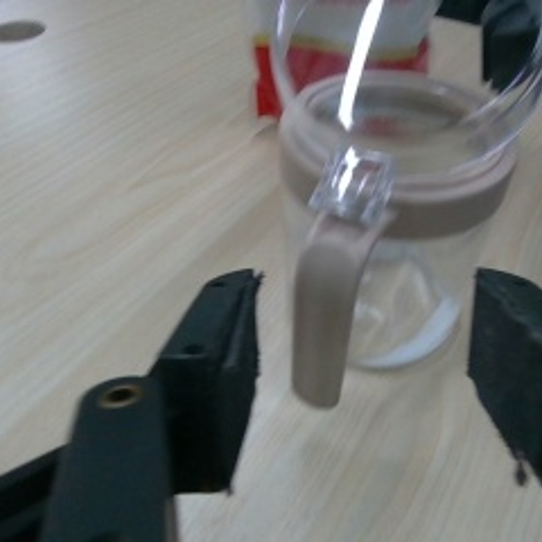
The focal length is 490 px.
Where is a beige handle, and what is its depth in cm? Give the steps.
Pixel: (342, 240)
Opposite edges: (293, 293), (352, 310)
Size in pixels = sqrt((352 - 293)^2 + (310 - 293)^2) = 61 px
Actual size: about 1.7 cm
Distance = focal length * actual size / size in pixels = 490 * 1.7 / 61 = 13.7 cm
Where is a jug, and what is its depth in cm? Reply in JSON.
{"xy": [409, 172], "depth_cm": 14.3}
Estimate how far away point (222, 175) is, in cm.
30.0
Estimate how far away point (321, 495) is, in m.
0.17
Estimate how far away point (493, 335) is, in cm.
9.0
